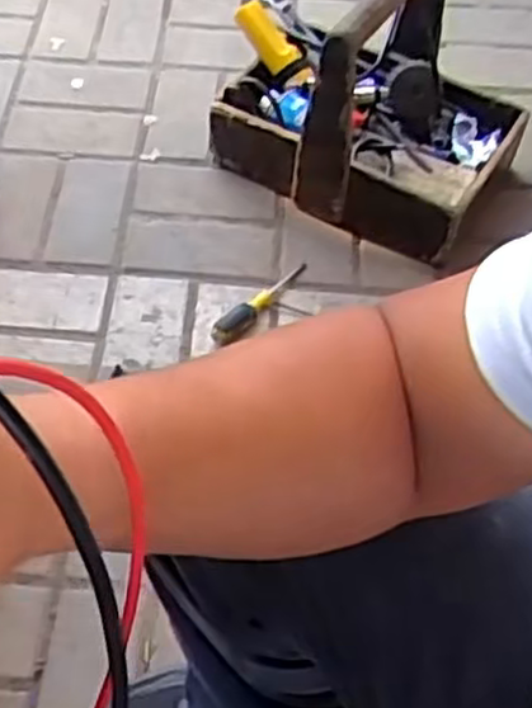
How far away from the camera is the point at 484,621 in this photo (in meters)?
0.52

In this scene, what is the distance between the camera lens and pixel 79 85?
133.4cm

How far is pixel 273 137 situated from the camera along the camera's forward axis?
1158mm

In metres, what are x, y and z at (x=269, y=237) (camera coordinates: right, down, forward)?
(0.004, -0.149, 1.186)

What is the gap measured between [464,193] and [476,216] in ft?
0.18

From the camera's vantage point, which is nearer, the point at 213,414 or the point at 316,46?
the point at 213,414

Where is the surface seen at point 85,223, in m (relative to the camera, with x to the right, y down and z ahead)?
(-0.232, -0.168, 1.180)

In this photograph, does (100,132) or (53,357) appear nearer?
(53,357)

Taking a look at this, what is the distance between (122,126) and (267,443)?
1.07 metres

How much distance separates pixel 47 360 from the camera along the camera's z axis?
1.07 metres

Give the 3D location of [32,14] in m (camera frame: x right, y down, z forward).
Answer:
(-0.373, -0.543, 1.449)

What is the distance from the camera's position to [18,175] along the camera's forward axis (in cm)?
121.9

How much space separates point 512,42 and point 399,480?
1267mm

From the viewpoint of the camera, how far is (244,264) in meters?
1.16

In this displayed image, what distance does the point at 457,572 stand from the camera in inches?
20.65

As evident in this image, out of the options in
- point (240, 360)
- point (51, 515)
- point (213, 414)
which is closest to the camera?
point (51, 515)

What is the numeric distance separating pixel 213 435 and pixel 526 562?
281mm

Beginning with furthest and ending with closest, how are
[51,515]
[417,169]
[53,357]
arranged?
[417,169] > [53,357] > [51,515]

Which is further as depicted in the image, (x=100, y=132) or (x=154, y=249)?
(x=100, y=132)

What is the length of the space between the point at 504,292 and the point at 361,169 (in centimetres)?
81.3

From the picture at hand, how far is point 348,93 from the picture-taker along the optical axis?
3.487 feet

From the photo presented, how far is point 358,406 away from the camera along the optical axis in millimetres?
361

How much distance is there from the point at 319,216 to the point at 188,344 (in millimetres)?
261
